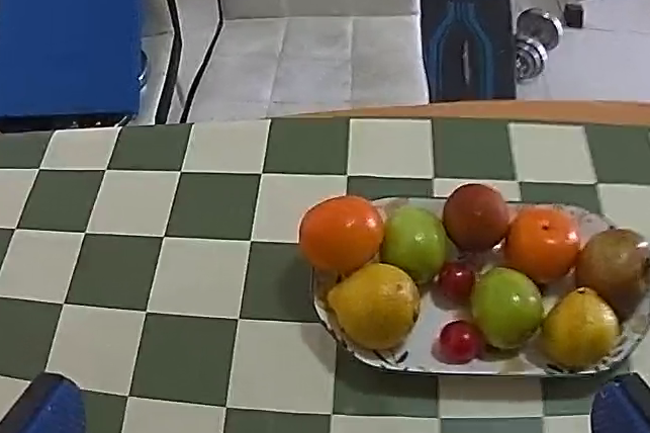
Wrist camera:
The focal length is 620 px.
Prompt: What's the grasp width for the orange at <339, 233> in cm? Round it. Number only.
Response: 7

Prompt: What's the distance from my viewpoint to the yellow fruit at <378, 301> in cm? Round it. Number only.
Response: 43

Prompt: How broad is the yellow fruit at <378, 301> in cm? Round it. Number only.
Response: 6

Prompt: distance the yellow fruit at <378, 301> and the small red tomato at <462, 342>
Give it in cm. Round it. Number only.
Response: 7

Prompt: Estimate the distance between the camera and the orange at <339, 233>. Give it in cm. Round it. Number only.
Response: 45

